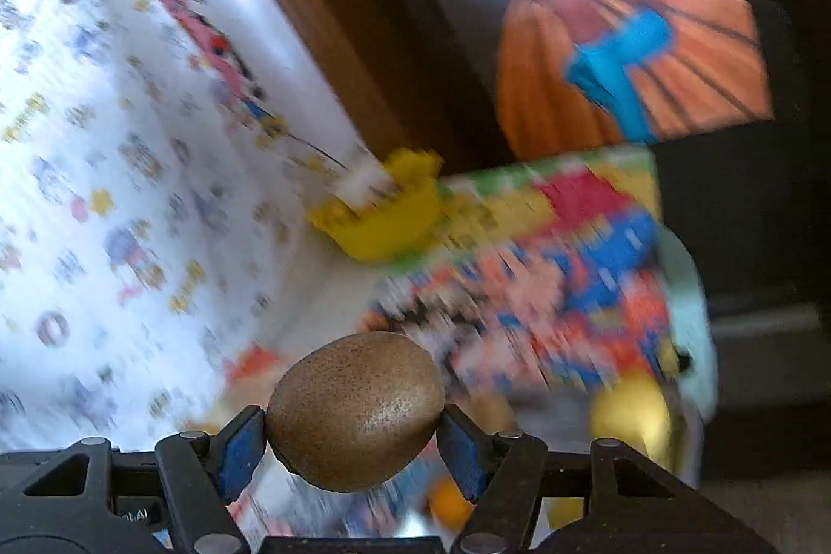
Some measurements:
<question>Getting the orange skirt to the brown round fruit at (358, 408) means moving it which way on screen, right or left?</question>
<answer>Left.</answer>
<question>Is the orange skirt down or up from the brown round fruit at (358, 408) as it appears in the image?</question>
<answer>Up.</answer>
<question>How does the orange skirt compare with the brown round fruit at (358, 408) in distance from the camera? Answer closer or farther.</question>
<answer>Farther.</answer>
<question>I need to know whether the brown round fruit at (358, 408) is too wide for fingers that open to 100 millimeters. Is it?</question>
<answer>Nope.</answer>
